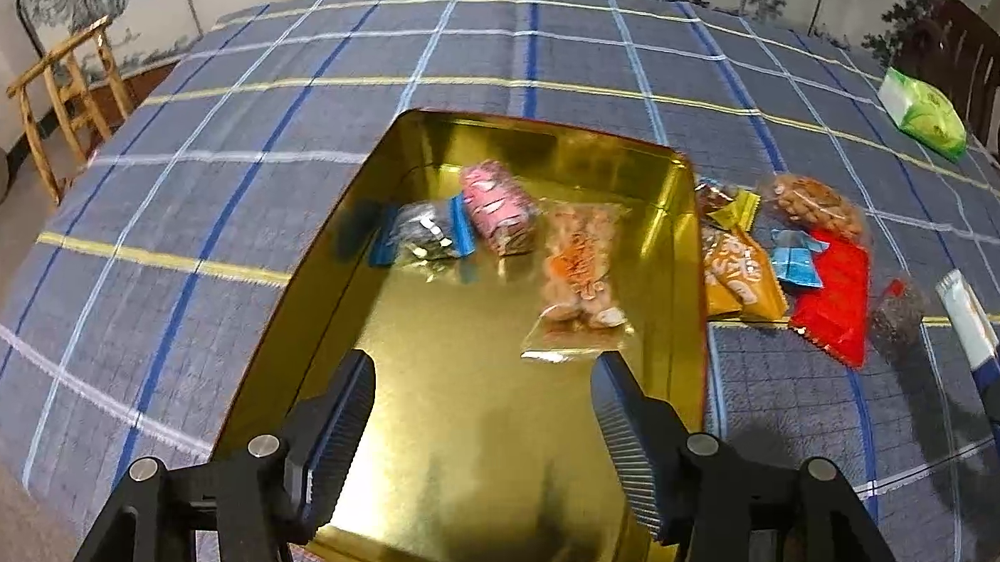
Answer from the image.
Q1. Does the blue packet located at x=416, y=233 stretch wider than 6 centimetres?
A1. no

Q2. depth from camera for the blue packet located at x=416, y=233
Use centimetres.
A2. Close to 23.4 centimetres.

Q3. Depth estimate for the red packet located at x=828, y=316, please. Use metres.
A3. Approximately 0.199 metres.

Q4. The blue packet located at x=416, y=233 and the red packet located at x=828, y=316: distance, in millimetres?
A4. About 248 millimetres.

